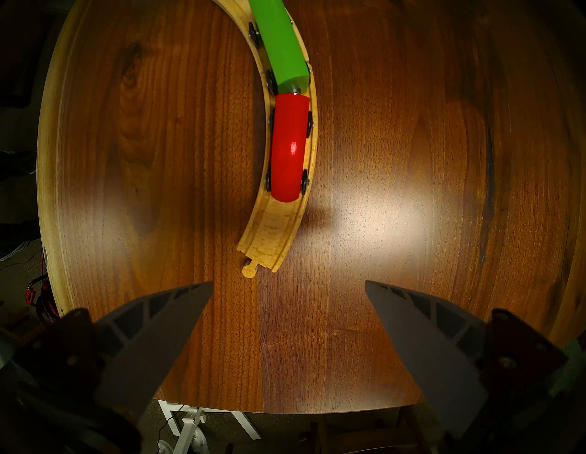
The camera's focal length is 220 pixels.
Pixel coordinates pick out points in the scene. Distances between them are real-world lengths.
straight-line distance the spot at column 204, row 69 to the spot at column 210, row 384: 32 cm.
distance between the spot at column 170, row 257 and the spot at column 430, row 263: 24 cm.
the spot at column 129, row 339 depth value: 6 cm.
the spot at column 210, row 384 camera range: 23 cm.
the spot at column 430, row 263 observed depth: 20 cm.
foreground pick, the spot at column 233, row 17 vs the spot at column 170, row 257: The spot at column 233, row 17.
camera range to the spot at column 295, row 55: 13 cm.
